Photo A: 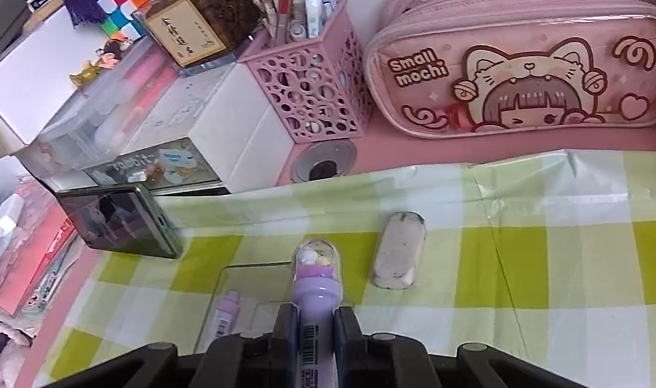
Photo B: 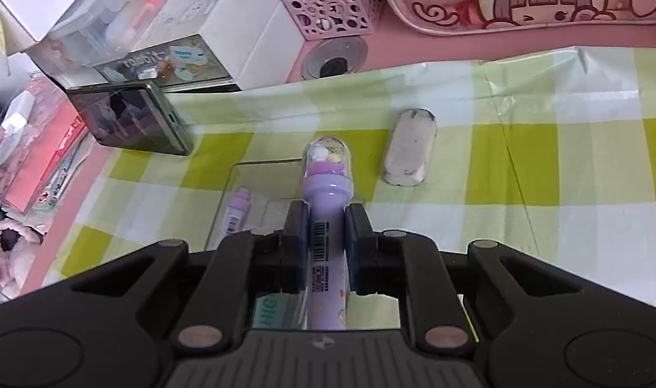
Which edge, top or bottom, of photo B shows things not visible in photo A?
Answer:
Bottom.
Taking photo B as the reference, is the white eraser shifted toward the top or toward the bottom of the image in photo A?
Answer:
Toward the bottom.
